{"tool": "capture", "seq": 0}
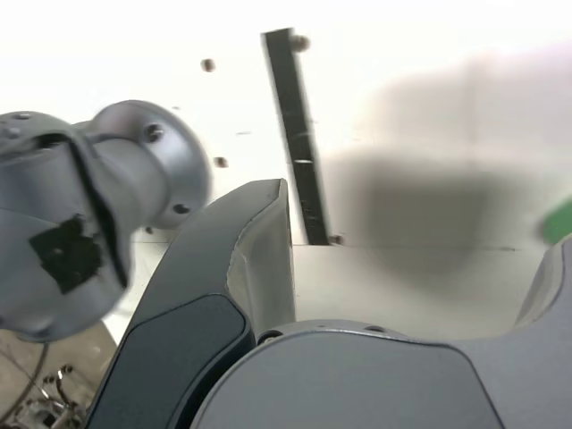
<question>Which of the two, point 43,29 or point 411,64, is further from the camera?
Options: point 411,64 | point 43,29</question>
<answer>point 43,29</answer>
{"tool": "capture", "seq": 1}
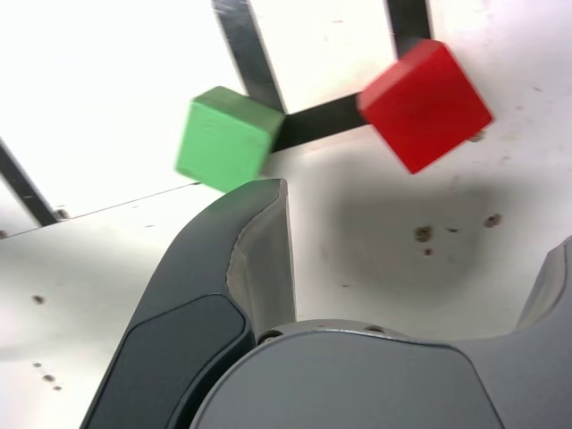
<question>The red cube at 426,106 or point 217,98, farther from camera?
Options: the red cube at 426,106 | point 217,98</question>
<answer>point 217,98</answer>
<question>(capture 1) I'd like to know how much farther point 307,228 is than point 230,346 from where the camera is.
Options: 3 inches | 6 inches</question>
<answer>6 inches</answer>
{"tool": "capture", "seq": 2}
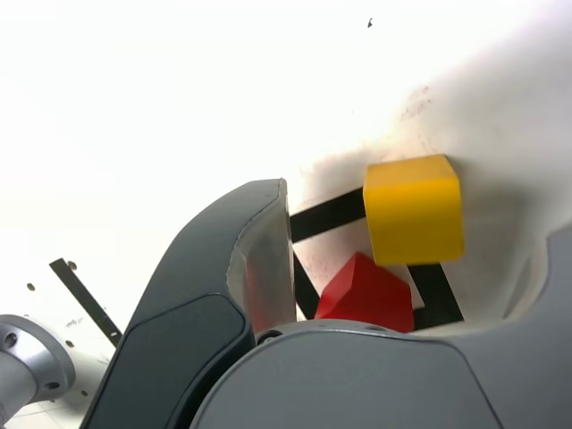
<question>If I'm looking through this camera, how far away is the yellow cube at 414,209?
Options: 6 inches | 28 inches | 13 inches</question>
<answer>6 inches</answer>
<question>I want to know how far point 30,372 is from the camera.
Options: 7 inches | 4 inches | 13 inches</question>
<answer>13 inches</answer>
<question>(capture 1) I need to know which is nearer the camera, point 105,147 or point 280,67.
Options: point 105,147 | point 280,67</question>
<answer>point 280,67</answer>
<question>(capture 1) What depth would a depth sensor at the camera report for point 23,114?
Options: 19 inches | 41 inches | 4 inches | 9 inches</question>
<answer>9 inches</answer>
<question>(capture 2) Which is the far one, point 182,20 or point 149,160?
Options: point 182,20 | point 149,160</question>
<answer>point 149,160</answer>
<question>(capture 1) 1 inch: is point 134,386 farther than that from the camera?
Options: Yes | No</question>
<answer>Yes</answer>
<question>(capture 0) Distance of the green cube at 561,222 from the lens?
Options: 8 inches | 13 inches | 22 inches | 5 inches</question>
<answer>8 inches</answer>
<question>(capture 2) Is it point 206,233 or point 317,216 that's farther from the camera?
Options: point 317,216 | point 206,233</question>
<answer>point 317,216</answer>
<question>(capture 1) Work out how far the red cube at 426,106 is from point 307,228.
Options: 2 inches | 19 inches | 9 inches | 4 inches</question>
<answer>4 inches</answer>
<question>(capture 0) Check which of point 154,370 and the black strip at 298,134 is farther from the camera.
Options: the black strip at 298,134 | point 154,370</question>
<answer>the black strip at 298,134</answer>
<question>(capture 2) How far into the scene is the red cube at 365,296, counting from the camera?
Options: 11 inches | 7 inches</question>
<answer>7 inches</answer>
